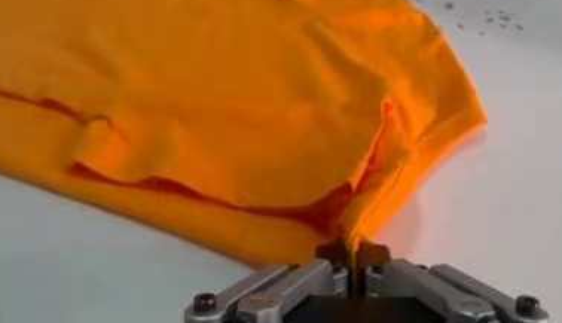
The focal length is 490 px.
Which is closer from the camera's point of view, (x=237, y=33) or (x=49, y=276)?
(x=49, y=276)

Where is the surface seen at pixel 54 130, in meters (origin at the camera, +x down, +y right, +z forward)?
(-0.018, -0.126, 0.284)

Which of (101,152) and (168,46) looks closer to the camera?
(101,152)

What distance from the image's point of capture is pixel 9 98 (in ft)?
1.007

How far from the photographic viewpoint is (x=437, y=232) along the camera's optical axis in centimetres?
24.8

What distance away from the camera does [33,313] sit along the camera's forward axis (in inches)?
8.08

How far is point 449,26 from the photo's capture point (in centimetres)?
42.7

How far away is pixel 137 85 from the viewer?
317 millimetres

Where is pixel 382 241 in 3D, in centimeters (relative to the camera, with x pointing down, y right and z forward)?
(4.2, 5.4, 25.6)

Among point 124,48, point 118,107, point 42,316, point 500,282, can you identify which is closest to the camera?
point 42,316

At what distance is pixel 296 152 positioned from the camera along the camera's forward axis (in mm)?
279

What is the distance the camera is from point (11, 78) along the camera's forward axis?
308 millimetres

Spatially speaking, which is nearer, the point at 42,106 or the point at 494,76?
the point at 42,106

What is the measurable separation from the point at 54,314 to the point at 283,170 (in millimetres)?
126

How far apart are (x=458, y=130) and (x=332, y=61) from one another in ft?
0.329

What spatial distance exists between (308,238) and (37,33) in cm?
24.8

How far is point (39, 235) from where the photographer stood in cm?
23.3

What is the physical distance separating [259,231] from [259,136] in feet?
0.193

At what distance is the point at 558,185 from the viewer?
279 mm

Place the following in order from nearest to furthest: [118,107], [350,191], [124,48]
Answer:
[350,191] < [118,107] < [124,48]

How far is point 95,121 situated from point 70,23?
12.5cm

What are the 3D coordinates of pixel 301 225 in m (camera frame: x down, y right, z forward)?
(0.033, 0.011, 0.256)

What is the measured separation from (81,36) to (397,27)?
0.237m
